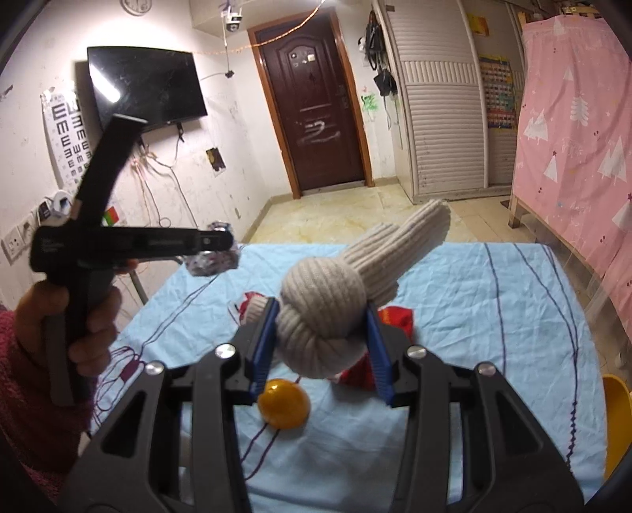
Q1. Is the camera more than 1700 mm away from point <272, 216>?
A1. yes

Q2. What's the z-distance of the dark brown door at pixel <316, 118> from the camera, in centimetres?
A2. 228.8 cm

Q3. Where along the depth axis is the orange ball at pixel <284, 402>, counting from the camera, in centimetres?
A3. 14.4 cm

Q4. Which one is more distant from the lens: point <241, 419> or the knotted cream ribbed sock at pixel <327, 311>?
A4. point <241, 419>

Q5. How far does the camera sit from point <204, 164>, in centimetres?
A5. 152.7 cm

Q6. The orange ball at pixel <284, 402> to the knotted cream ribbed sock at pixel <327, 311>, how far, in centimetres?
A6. 9.6 cm

